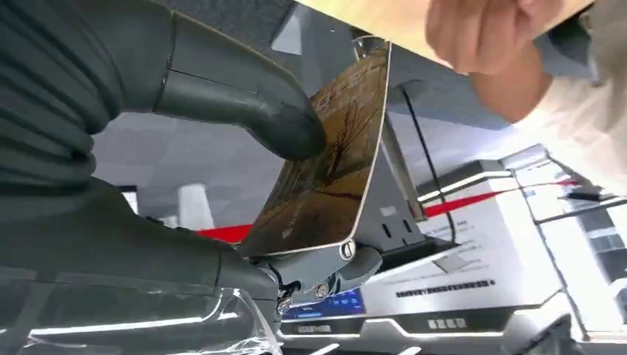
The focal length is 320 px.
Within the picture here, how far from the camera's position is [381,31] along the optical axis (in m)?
0.366

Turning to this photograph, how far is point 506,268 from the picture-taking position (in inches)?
164.62

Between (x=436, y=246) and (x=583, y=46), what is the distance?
651mm

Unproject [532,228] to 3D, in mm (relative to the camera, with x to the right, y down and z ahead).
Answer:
(3028, 679, 4390)

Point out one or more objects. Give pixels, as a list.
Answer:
- brown patterned card (333, 162)

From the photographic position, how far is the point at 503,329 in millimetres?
4082

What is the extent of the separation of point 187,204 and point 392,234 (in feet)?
7.277

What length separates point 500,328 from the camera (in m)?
4.099

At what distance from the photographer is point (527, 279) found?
398.3 centimetres

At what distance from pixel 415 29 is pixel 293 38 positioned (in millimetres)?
1054

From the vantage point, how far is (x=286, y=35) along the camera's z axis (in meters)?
1.309

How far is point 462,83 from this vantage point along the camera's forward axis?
2252mm

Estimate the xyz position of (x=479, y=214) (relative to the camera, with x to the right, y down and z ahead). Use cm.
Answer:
(234.7, 48.5, 451.7)

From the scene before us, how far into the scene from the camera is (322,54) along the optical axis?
3.908 ft
